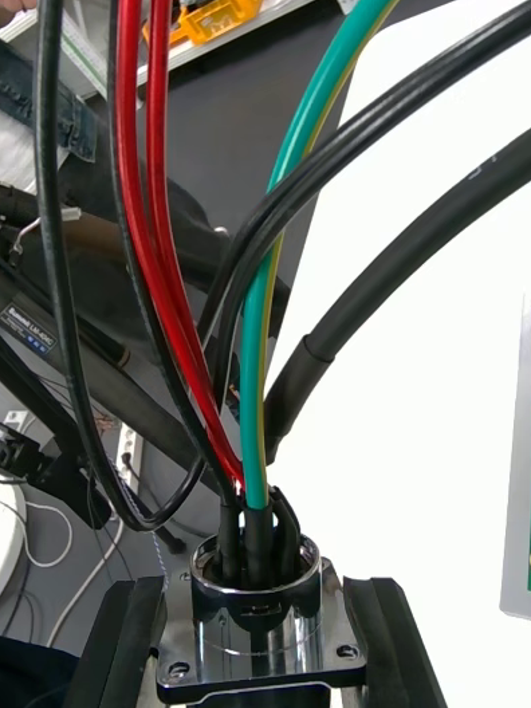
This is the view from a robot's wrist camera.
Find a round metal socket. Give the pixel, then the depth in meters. (247, 641), 0.089 m
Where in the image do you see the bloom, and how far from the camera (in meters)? This photo doesn't show any bloom.
